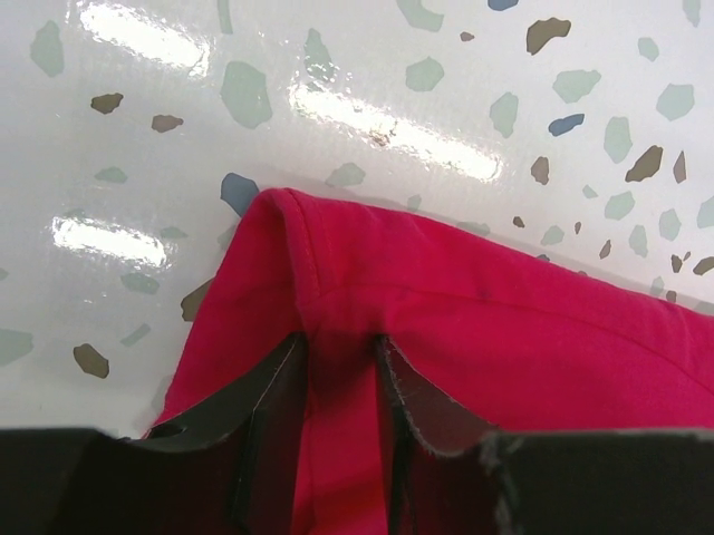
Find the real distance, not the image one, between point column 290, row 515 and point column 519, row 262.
119mm
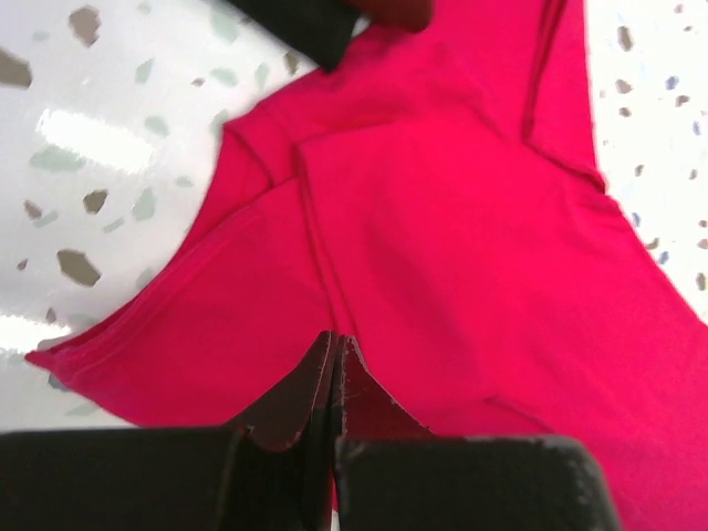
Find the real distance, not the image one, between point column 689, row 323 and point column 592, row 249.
169mm
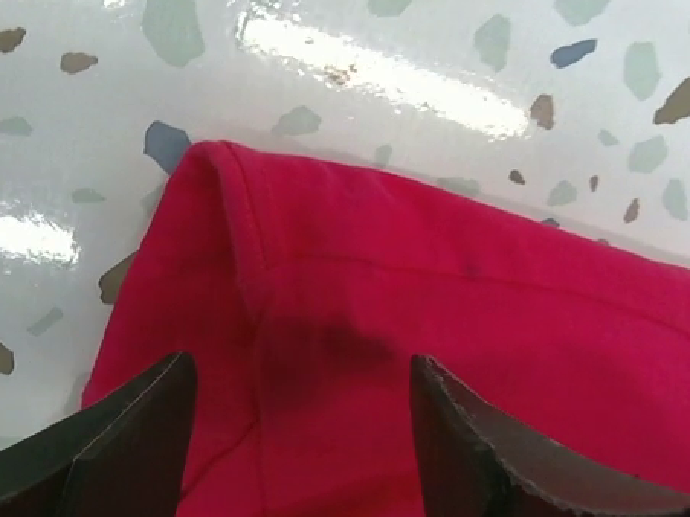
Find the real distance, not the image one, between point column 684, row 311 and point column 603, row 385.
37mm
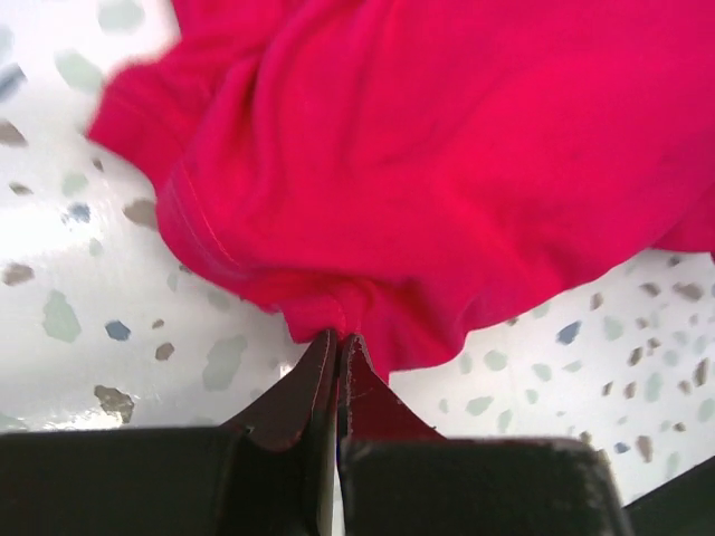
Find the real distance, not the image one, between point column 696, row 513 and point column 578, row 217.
244mm
